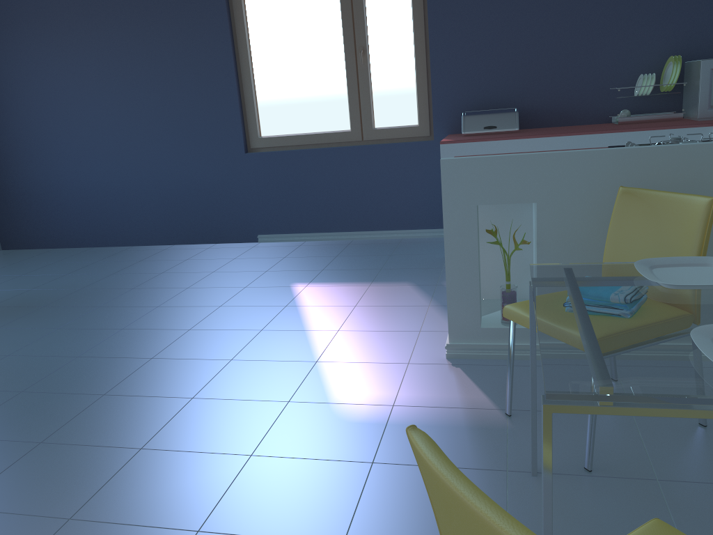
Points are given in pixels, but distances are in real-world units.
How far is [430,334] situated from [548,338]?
5.42ft

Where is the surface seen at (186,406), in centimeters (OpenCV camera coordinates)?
(-63, 52, 229)

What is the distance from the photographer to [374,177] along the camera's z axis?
4.63 metres

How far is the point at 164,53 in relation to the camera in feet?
15.6

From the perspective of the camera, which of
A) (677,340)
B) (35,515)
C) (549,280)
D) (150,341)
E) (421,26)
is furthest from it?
(421,26)

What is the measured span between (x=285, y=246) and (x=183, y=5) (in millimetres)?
1941

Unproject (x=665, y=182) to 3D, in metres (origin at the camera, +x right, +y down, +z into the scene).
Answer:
(1.08, -0.30, 2.15)

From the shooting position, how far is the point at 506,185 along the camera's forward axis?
228 centimetres

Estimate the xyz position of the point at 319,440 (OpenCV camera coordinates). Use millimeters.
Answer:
(-117, 555, 1979)

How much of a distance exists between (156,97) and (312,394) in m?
3.44

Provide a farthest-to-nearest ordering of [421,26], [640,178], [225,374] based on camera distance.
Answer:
1. [421,26]
2. [225,374]
3. [640,178]

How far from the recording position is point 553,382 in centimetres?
96

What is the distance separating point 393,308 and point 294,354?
0.68 m

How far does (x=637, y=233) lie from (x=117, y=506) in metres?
1.74

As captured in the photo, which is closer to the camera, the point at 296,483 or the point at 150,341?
the point at 296,483

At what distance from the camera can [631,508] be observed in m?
1.54

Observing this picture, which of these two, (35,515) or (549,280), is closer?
(549,280)

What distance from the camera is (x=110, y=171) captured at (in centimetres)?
513

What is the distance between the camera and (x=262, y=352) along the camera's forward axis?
273 cm

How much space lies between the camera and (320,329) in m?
2.95

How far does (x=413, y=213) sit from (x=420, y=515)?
127 inches

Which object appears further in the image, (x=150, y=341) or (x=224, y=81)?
(x=224, y=81)

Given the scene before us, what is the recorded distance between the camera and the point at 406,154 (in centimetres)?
453
